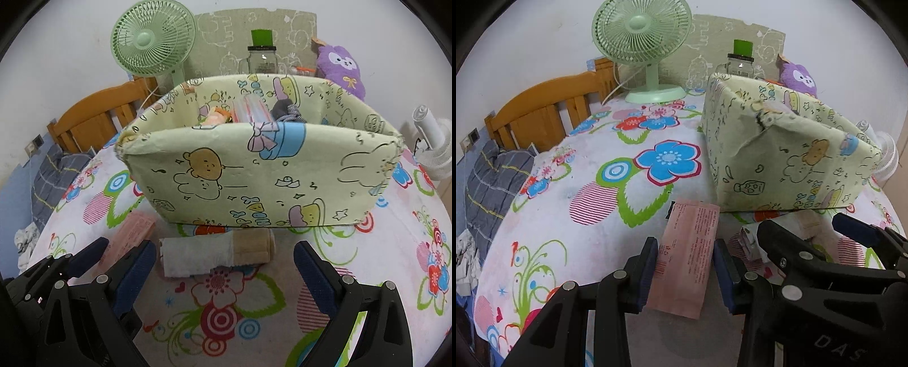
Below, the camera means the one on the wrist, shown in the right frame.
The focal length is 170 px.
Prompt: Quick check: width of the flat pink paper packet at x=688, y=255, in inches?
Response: ~1.4 inches

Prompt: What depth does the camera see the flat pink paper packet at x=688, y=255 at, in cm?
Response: ~11.3 centimeters

